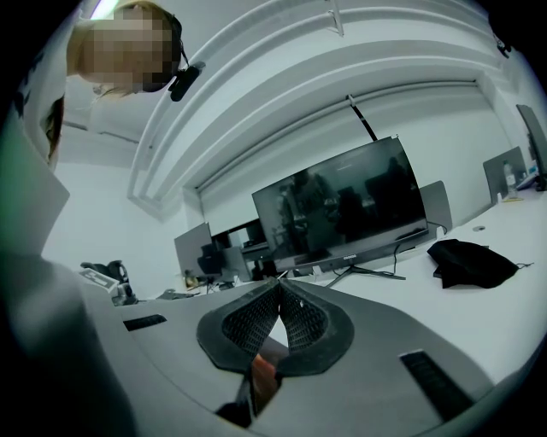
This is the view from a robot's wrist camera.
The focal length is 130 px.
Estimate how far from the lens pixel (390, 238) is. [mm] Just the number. 348
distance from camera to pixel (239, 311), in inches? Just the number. 2.5
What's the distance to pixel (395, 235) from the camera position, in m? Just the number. 0.340
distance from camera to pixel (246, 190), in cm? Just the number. 108.1
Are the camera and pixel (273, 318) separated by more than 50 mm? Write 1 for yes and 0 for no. 1
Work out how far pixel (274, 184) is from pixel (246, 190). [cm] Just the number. 64.3
